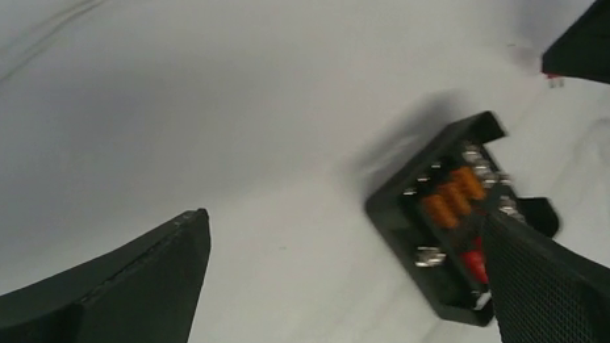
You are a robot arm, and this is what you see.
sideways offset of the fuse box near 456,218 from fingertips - 0.064m to the right
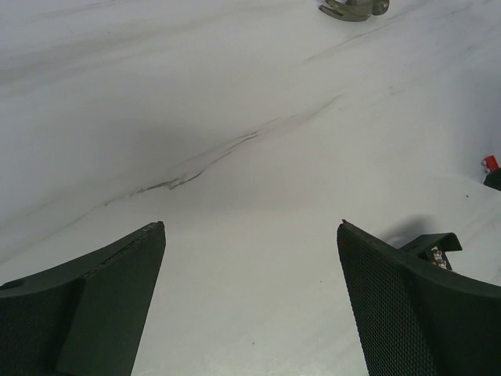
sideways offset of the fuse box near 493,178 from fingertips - 0.277m to the right
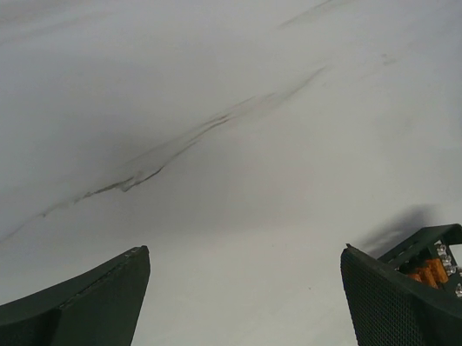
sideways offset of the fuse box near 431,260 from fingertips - 0.152m to the right
